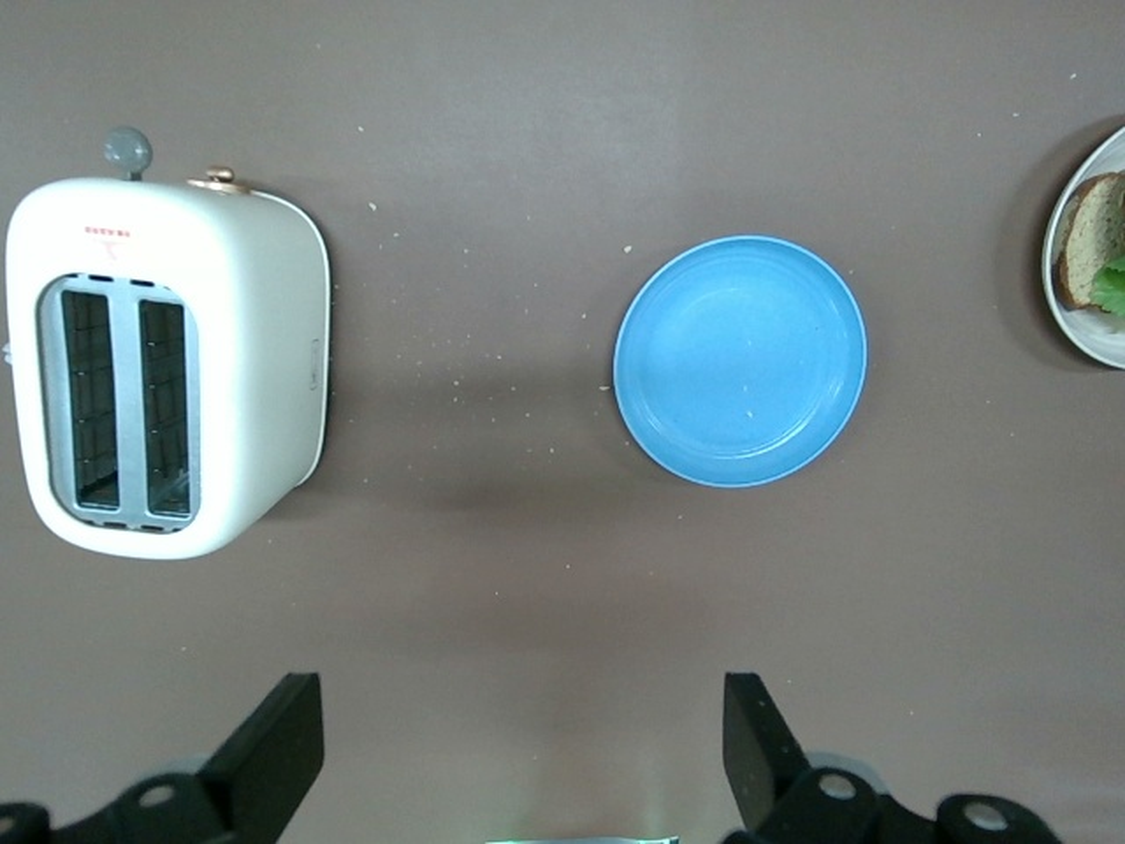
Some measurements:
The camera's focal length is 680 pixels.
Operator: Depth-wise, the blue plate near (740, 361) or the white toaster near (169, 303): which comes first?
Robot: The white toaster
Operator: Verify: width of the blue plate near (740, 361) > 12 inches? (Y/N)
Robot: N
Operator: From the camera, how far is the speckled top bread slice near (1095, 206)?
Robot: Approximately 19.9 inches
